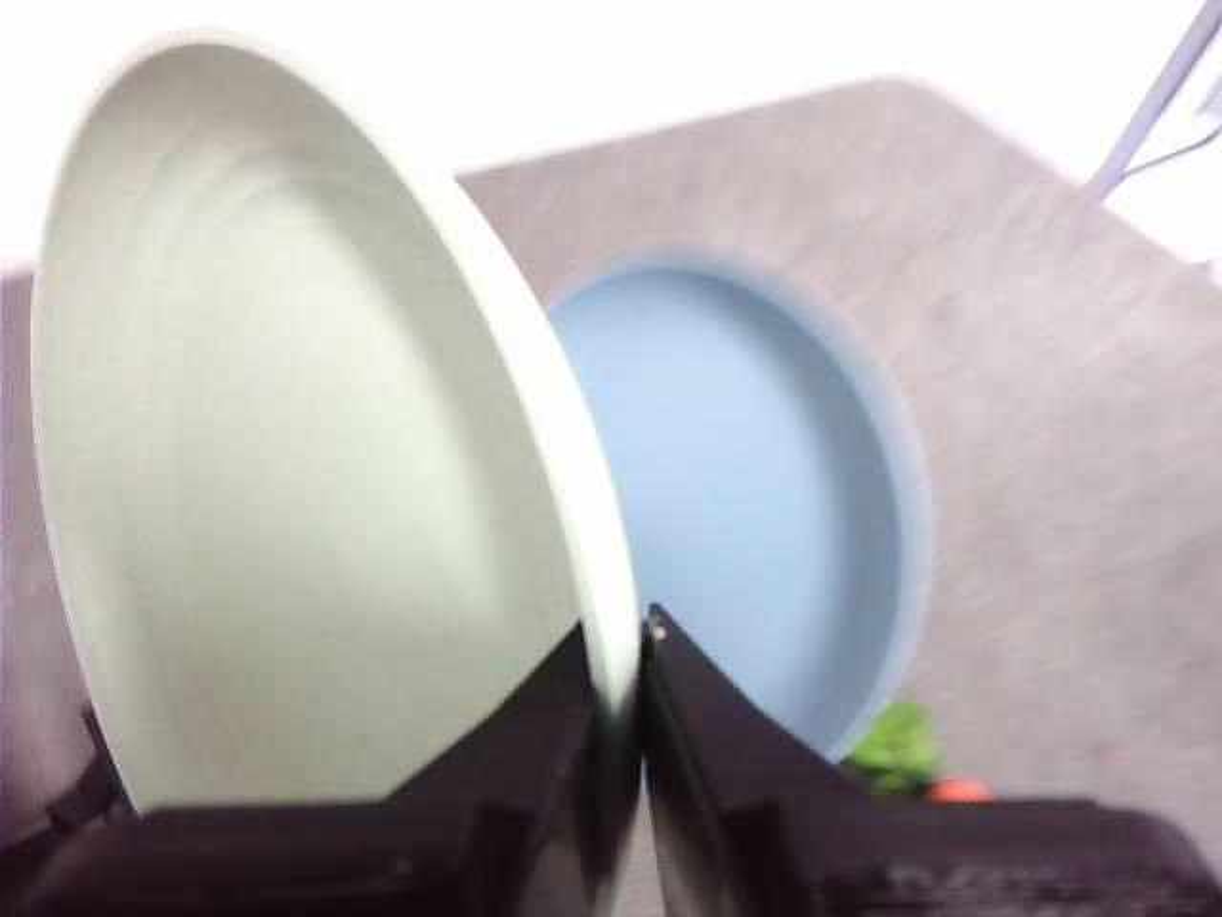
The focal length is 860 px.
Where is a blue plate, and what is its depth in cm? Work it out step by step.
Position in the image: (764, 514)
Edges: (691, 253), (848, 749)
Span in pixels = sqrt((848 - 691)^2 + (749 - 253)^2) = 520 px
Physical span ≈ 17.4 cm
Distance from the camera = focal length * physical span / span in pixels = 860 * 17.4 / 520 = 28.8 cm
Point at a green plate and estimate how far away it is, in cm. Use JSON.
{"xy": [306, 440], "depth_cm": 17.6}
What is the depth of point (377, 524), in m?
0.169
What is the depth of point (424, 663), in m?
0.167
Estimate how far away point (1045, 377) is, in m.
0.589
